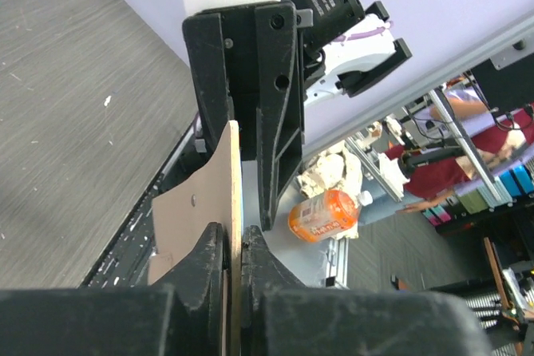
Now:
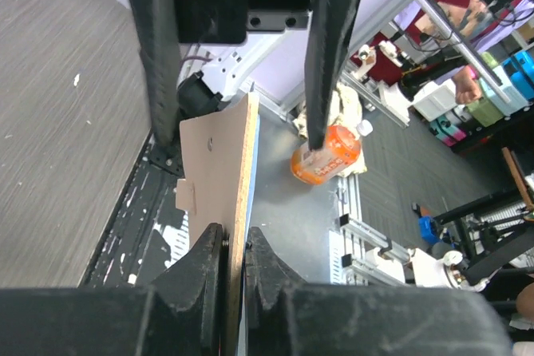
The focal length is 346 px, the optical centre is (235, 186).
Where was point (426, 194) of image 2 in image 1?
[406, 268]
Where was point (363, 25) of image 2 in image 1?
[378, 104]
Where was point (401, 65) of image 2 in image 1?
[404, 143]
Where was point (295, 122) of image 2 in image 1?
[299, 178]
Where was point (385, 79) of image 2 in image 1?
[387, 153]
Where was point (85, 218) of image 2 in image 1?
[89, 234]
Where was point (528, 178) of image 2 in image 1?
[504, 272]
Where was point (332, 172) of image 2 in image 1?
[327, 234]
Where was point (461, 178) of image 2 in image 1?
[441, 259]
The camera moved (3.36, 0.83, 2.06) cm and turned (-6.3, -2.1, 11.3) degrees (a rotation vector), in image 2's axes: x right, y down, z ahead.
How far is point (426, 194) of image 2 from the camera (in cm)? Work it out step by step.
In image 1: (406, 268)
Lens distortion: small
Corrected for the turn = (406, 268) rotated by (6.3, 2.1, -11.3) degrees = (429, 194)
Disparity in x = 429 - 426 = 3 px, too small to triangulate
Depth by eye: about 347.6 cm
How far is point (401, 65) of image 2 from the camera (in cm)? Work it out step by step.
In image 1: (404, 143)
Lens distortion: small
Corrected for the turn = (404, 143) rotated by (6.3, 2.1, -11.3) degrees = (408, 67)
Disparity in x = 408 - 401 = 7 px, too small to triangulate
Depth by eye: about 127.1 cm
